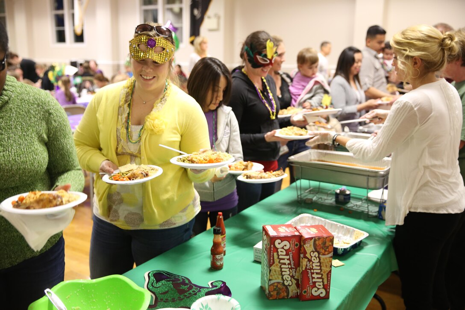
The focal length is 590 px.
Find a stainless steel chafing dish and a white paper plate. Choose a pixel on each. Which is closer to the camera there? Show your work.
Stainless steel chafing dish: at (339, 171), depth: about 265.3 cm
White paper plate: at (199, 165), depth: about 199.8 cm
Depths: 199.8 < 265.3
Closer to the camera: white paper plate
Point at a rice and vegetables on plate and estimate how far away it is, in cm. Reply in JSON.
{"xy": [43, 199], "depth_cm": 165.4}
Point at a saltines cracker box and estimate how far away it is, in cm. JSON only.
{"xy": [316, 262], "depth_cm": 188.1}
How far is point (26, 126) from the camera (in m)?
1.820
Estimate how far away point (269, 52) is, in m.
2.904
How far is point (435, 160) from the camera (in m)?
2.275
